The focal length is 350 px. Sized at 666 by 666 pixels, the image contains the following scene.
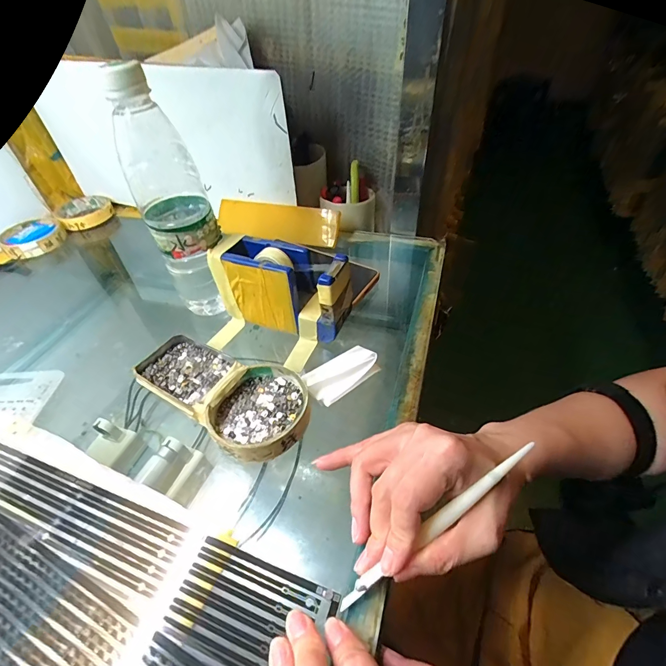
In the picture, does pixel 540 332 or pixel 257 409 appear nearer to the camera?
pixel 257 409

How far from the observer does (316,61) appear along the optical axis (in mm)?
479

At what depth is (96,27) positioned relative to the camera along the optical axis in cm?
60.4

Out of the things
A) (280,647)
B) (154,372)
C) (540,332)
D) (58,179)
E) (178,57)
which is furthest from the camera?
(540,332)

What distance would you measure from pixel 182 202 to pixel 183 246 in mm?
62

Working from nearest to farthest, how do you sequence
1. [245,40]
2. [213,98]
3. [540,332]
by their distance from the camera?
1. [213,98]
2. [245,40]
3. [540,332]

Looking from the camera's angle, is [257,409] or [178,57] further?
[178,57]

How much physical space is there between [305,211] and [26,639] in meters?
0.476

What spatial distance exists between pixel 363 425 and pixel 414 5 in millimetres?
468

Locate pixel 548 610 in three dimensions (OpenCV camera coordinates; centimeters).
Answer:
(21.0, 27.1, 34.5)

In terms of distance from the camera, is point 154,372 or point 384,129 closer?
point 154,372

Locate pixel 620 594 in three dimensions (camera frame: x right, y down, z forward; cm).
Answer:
(19.8, 18.0, 24.3)

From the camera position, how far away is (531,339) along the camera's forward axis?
1580 mm

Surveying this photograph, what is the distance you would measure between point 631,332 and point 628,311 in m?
0.099

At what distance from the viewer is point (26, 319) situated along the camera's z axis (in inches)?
24.33

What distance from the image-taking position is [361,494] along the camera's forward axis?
23.4 centimetres

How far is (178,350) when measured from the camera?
1.170ft

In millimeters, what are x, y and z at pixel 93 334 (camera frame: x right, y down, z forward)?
(-442, 3, 652)

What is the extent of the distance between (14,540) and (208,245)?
26.8 cm

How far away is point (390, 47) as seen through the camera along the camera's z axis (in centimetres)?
43.4

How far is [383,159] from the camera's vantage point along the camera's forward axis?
52.0cm

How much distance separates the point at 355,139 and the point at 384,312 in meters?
0.275

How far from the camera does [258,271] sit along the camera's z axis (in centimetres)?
32.7
